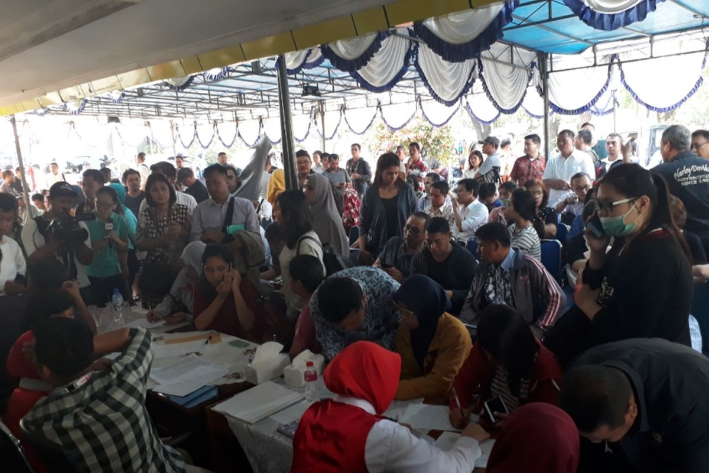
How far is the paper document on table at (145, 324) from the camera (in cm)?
358.2
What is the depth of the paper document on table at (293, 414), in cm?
216.2
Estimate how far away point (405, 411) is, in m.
2.156
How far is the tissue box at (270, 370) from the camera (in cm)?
252.0
